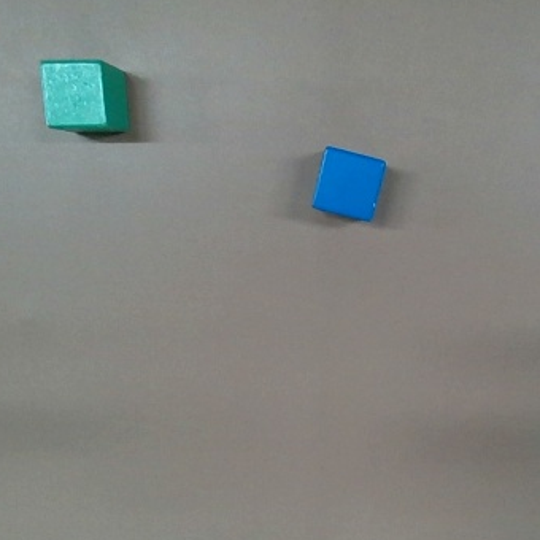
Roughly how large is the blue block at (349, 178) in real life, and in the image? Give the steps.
Physical span ≈ 5.1 cm
Opposite edges: (341, 215), (356, 152)
Span in the image = √((356 − 341)² + (215 − 152)²) = 65 px
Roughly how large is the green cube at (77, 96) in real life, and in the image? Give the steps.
Physical span ≈ 6.2 cm
Opposite edges: (43, 96), (126, 96)
Span in the image = 126 − 43 = 83 px
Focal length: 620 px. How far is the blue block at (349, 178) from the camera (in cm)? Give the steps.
Distance from the camera = focal length × physical span / span in the image = 620 × 5.1 / 65 = 48.6 cm
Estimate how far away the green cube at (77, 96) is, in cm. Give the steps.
Distance from the camera = focal length × physical span / span in the image = 620 × 6.2 / 83 = 46.3 cm
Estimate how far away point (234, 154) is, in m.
0.532
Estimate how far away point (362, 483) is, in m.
0.613
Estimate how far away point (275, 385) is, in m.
0.587
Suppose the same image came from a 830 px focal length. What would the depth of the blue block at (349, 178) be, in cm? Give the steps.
Distance from the camera = focal length × physical span / span in the image = 830 × 5.1 / 65 = 65.1 cm
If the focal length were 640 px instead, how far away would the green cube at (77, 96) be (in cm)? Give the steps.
Distance from the camera = focal length × physical span / span in the image = 640 × 6.2 / 83 = 47.8 cm
